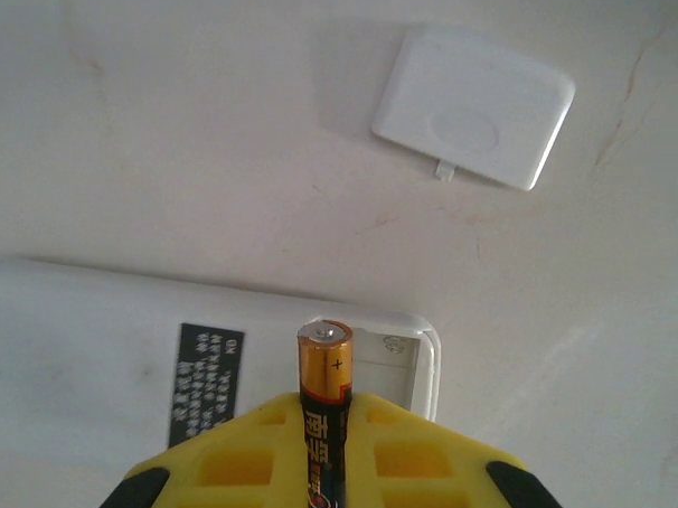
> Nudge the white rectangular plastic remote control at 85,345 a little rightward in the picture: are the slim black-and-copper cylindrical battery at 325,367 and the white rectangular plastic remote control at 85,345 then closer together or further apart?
Closer together
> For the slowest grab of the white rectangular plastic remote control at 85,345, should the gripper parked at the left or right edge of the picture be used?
Right
